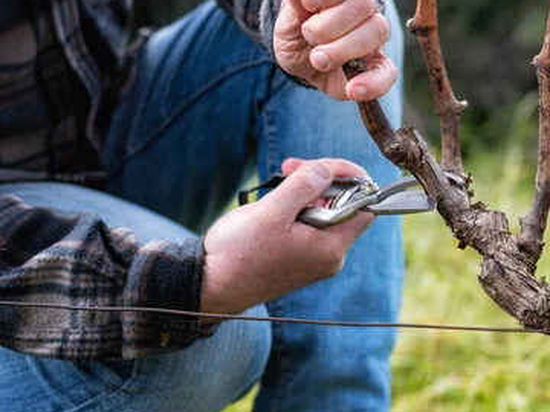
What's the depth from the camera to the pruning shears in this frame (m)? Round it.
About 1.5 m.

